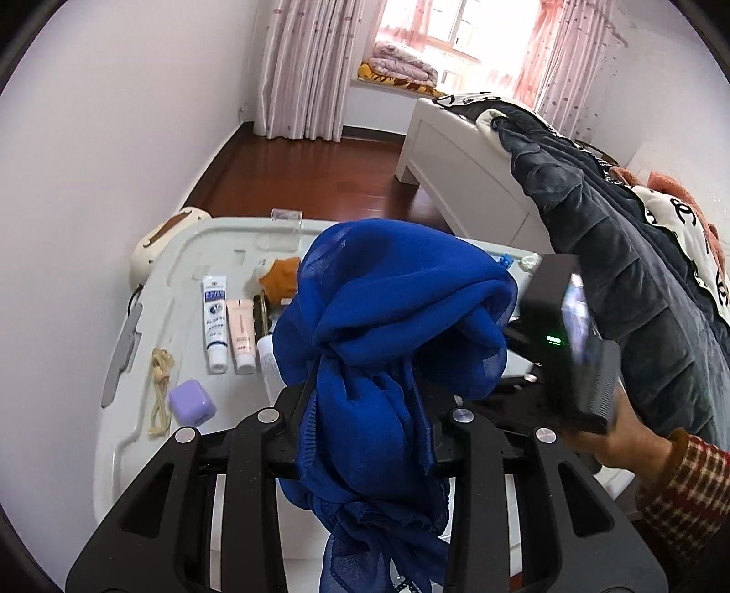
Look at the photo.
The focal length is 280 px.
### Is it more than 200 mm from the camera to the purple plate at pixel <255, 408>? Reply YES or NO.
I don't see any purple plate in this image.

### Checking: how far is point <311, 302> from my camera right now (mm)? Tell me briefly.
107 mm or so.

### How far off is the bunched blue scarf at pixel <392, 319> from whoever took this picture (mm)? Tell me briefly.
About 88 mm from the camera.

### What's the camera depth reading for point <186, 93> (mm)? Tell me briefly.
It's roughly 590 mm from the lens.

